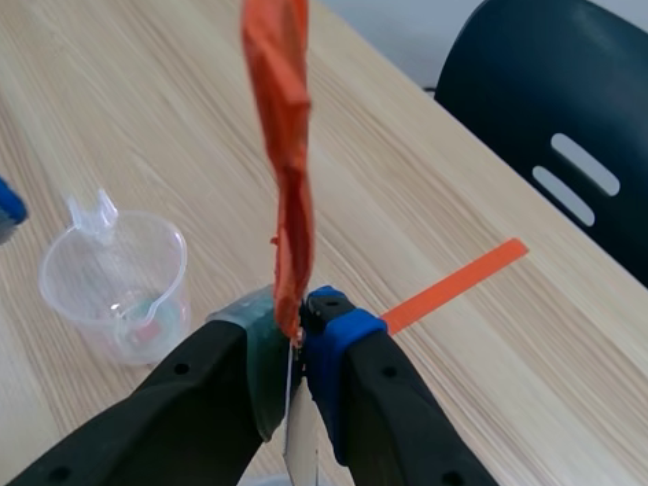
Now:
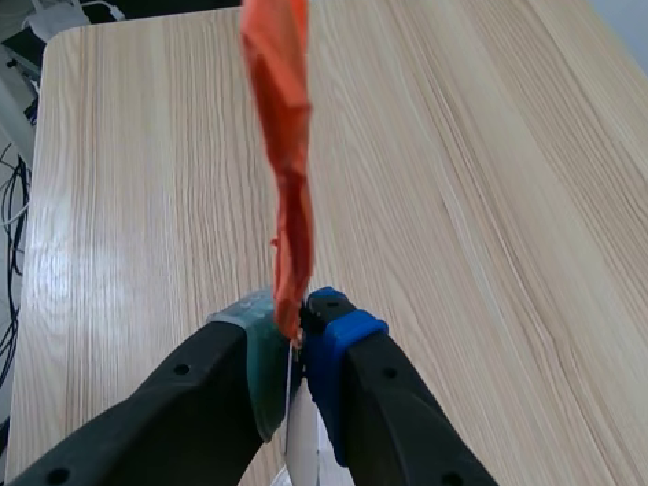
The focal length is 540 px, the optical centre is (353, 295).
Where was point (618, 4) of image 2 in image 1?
out of view
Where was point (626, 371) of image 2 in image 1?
[322, 167]
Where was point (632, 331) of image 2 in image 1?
[322, 143]
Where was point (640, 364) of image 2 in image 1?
[331, 161]
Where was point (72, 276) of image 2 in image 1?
out of view
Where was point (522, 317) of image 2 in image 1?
[242, 154]
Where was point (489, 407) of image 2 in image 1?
[230, 213]
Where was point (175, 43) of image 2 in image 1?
out of view
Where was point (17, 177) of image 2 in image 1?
out of view
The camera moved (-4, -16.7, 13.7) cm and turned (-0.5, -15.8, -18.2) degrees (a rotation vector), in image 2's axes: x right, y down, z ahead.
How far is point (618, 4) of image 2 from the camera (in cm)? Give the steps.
Match in image 1: out of view, so can't triangulate
Estimated depth: about 80.0 cm
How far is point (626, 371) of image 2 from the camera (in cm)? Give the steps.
Match in image 1: (322, 167)
Lens distortion: small
With the camera's turn undone = (322, 167) rotated by (0.5, 15.8, 18.2) degrees = (515, 178)
Parallax in y = 178 - 371 = -193 px
Pixels from centre = 178 - 295 = -117 px
Depth = (focal length * move down - pixels from centre * move ahead) / parallax = (540 * (-16.7) - (-117) * 13.7) / (-193) = (-9018 - (-1602.9)) / (-193) = -7415.1 / (-193) = 38.4 cm
